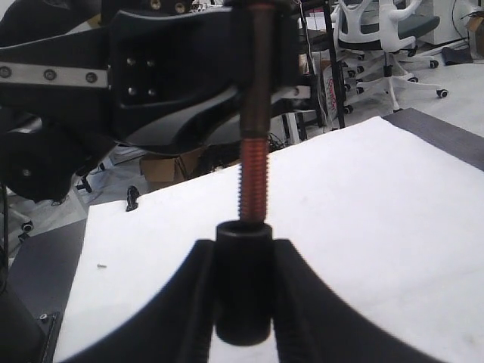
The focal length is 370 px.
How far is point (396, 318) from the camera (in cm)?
35.9
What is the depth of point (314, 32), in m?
2.11
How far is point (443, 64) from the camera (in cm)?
299.3
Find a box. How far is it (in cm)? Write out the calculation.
Location: (163, 172)
Endpoints: (141, 173), (196, 166)
Size in pixels = √((196 − 141)² + (173 − 166)²) = 55 px
Real size ≈ 32.8 cm
Depth = focal length × real size ÷ size in pixels = 370 × 32.8 ÷ 55 = 220.7 cm
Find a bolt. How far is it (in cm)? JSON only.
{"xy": [91, 77], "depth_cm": 16.2}
